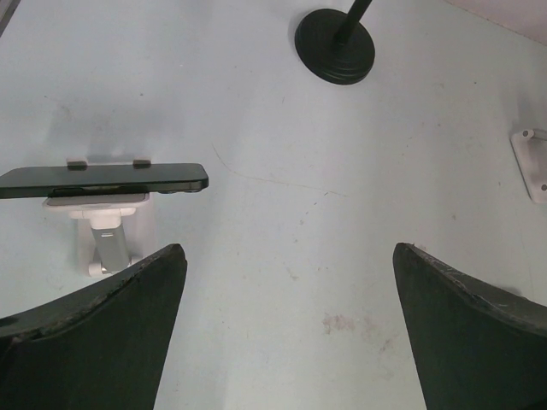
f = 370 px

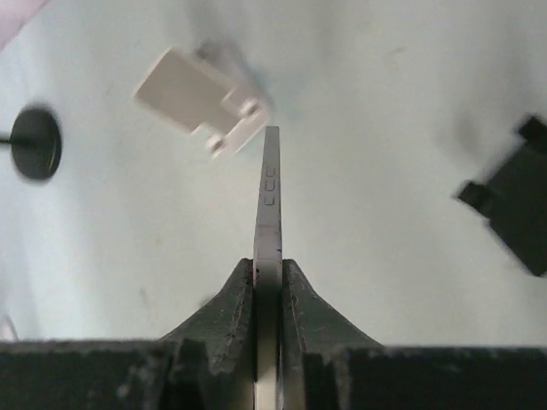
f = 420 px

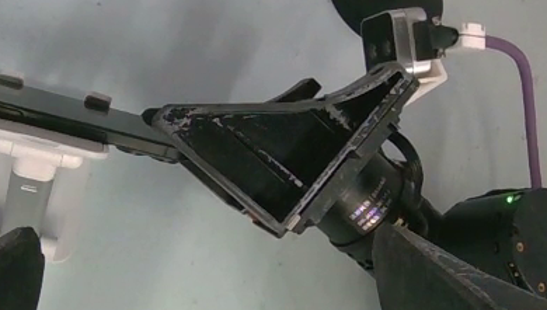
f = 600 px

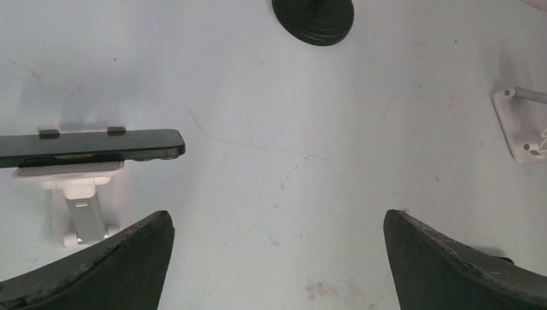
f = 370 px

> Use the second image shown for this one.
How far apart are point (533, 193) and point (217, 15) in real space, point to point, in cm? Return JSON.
{"value_cm": 34.8}
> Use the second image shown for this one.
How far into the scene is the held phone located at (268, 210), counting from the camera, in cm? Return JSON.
{"value_cm": 14.4}
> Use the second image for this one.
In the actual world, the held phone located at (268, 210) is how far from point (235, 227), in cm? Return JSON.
{"value_cm": 29.5}
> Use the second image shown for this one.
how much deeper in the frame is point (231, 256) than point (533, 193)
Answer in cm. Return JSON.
{"value_cm": 20.2}
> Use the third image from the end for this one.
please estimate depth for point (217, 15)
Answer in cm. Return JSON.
{"value_cm": 44.2}
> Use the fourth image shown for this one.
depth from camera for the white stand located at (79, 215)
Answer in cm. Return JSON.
{"value_cm": 28.3}
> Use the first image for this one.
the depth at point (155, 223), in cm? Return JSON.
{"value_cm": 36.7}
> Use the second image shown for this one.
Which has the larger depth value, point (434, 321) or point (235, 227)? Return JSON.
{"value": "point (235, 227)"}
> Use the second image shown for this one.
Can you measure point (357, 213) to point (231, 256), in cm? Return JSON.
{"value_cm": 14.4}
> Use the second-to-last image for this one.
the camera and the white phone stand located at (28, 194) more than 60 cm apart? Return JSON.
{"value": false}
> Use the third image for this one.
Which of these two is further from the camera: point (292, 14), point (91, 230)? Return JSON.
{"value": "point (292, 14)"}
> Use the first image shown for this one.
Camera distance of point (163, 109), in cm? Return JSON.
{"value_cm": 40.5}
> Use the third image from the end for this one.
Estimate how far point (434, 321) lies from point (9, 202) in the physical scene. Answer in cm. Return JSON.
{"value_cm": 65.2}
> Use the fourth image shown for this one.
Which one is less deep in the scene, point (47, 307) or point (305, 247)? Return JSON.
{"value": "point (47, 307)"}
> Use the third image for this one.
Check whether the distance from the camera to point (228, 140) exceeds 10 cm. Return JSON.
{"value": true}
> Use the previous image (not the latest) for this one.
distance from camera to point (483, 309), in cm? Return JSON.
{"value_cm": 9.4}
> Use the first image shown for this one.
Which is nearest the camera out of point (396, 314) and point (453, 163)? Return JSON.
{"value": "point (396, 314)"}
